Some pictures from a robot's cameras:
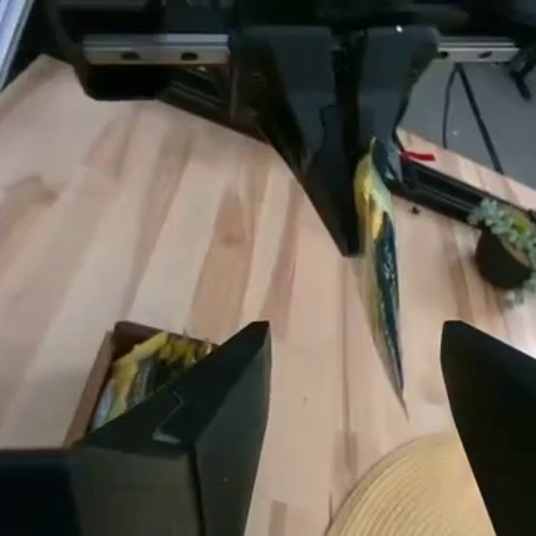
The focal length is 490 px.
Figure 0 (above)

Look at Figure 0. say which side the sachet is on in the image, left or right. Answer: Right.
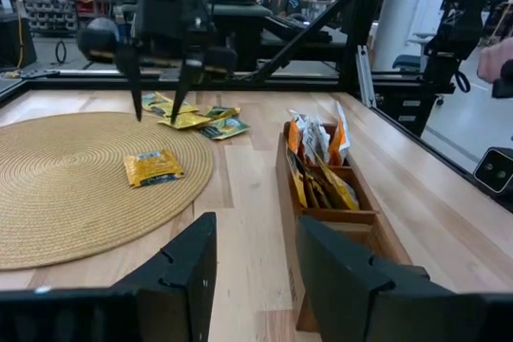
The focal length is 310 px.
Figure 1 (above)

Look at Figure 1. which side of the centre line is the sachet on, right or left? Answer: Left.
